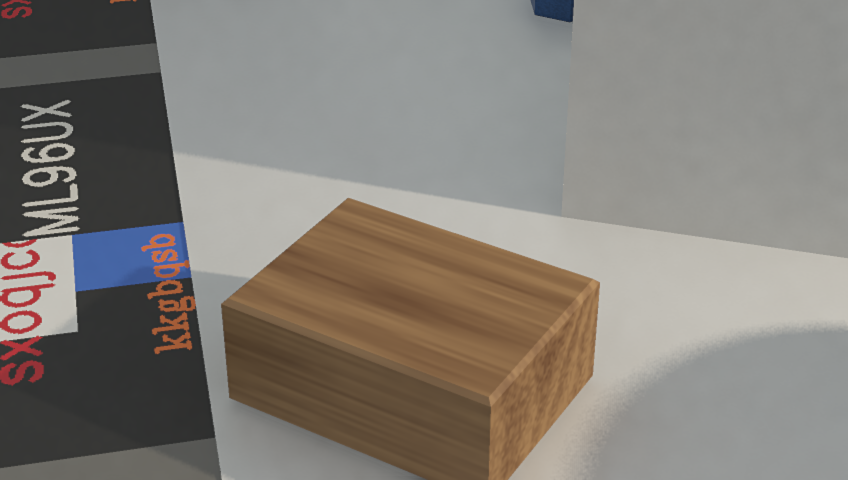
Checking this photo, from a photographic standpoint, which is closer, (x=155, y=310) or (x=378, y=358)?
(x=378, y=358)

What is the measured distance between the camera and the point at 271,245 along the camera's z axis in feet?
1.191

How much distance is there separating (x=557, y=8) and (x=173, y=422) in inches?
7.84

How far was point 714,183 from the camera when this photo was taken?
35.7 centimetres

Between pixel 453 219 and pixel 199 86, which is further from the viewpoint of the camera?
pixel 199 86

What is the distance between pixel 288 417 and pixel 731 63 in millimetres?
122

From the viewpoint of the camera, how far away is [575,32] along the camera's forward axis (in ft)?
1.135

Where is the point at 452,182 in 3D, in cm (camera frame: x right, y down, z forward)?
(0.7, -1.4, 38.6)

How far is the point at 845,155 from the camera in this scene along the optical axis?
0.345 m

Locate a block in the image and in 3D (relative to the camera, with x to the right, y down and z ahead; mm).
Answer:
(412,343), at (-2, 19, 291)

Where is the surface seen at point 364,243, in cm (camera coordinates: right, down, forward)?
(-1.2, 0.1, 31.8)

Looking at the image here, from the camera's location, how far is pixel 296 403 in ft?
1.003

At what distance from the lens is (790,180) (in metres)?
0.352

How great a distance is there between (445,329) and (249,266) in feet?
0.250

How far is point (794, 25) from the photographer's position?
1.088 feet

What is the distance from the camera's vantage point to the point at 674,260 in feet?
1.175

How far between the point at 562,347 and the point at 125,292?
105mm

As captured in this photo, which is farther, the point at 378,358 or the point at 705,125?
the point at 705,125
